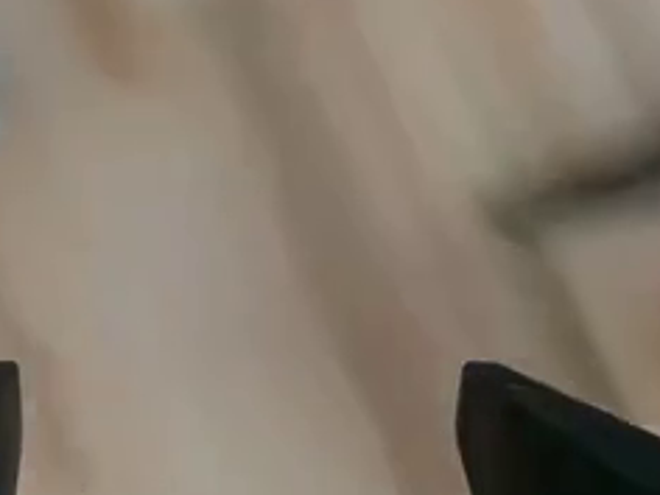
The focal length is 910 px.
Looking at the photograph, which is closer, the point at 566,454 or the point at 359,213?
the point at 566,454

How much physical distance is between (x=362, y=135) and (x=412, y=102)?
24 mm

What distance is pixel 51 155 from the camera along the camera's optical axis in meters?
0.353

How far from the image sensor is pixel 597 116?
1.220 ft

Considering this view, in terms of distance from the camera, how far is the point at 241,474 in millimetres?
352

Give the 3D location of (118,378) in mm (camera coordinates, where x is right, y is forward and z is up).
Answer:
(-84, 350, -52)

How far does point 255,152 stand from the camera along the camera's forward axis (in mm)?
359

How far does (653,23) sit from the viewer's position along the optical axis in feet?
1.233

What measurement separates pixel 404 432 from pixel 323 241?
7.9 centimetres

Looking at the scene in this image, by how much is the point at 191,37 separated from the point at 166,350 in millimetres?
126

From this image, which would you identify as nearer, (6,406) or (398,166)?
(6,406)

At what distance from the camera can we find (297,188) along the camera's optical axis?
1.182ft

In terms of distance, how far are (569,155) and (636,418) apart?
0.104m

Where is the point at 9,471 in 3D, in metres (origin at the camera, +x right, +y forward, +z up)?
(-0.035, 0.095, -0.025)

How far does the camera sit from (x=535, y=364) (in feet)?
1.196

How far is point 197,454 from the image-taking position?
0.351 m

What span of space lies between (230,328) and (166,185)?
6.2 cm

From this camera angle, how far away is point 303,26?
1.194 feet

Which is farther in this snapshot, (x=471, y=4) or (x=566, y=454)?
(x=471, y=4)

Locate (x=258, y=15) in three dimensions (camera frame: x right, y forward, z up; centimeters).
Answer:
(-3.0, 36.3, 9.3)

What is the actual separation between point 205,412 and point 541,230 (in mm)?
148
